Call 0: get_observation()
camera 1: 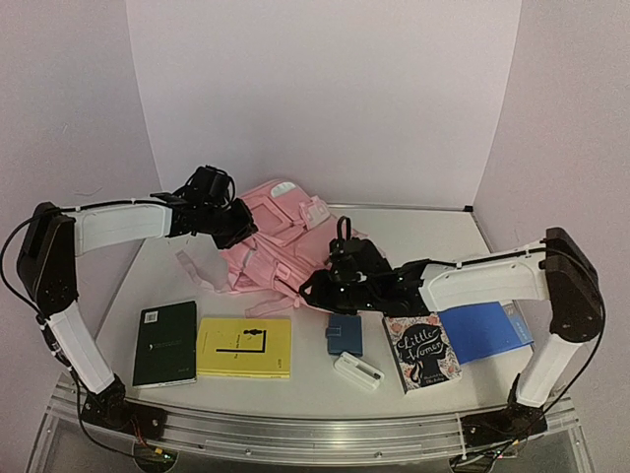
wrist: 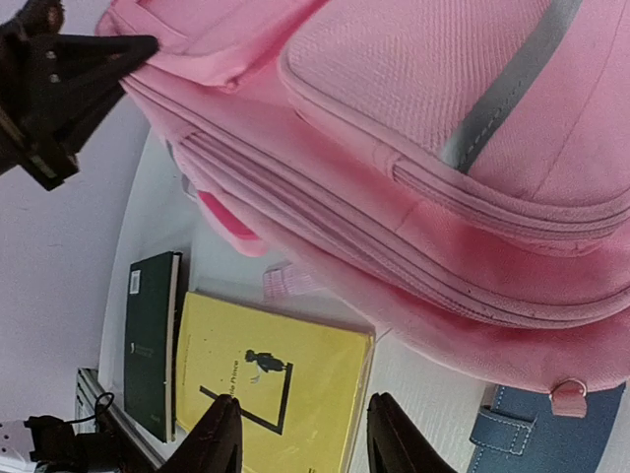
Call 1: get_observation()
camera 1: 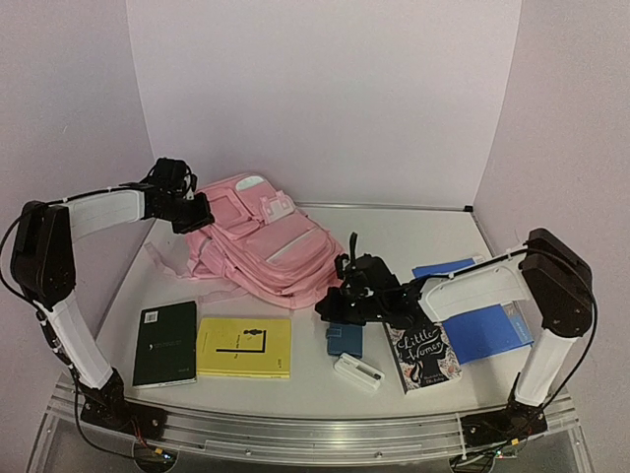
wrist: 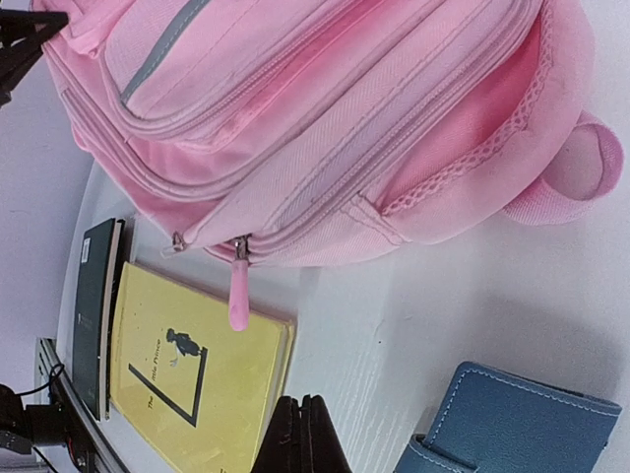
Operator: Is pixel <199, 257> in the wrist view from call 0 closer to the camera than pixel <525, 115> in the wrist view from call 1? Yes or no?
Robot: No.
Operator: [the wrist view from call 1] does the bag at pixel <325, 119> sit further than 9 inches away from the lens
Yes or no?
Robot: No.
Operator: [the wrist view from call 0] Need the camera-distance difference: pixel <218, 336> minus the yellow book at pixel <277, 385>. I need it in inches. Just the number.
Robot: 2.1
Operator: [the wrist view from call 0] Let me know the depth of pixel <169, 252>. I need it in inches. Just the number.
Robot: 14.2
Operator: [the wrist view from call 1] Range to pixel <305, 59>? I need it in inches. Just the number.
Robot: 4.8
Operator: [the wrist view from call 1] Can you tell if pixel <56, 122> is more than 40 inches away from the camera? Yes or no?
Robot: No.
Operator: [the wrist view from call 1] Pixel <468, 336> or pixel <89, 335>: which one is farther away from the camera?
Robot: pixel <89, 335>
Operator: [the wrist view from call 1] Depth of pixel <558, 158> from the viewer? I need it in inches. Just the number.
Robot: 4.9
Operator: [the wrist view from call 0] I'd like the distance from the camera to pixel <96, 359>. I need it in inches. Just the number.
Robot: 20.7
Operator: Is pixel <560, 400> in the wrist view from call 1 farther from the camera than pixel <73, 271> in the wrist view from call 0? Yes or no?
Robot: No.
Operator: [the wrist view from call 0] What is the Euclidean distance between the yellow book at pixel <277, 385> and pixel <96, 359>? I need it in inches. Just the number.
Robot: 18.9
